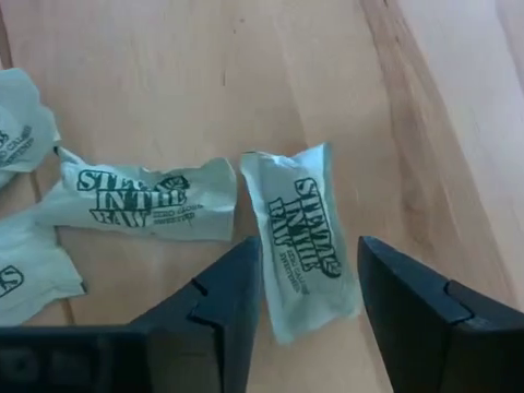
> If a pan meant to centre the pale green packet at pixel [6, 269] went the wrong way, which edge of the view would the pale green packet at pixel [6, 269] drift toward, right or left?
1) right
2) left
2
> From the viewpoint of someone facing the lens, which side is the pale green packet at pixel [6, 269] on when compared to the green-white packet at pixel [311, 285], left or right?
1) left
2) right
2
